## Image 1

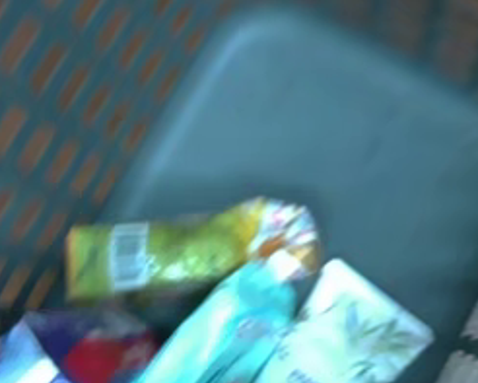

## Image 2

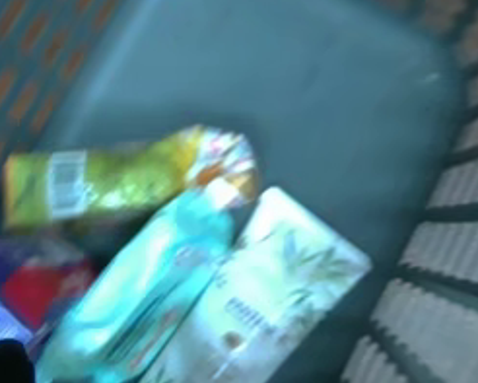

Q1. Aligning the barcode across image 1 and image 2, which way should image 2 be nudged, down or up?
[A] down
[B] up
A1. A

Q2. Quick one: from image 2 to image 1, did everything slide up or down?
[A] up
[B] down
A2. B

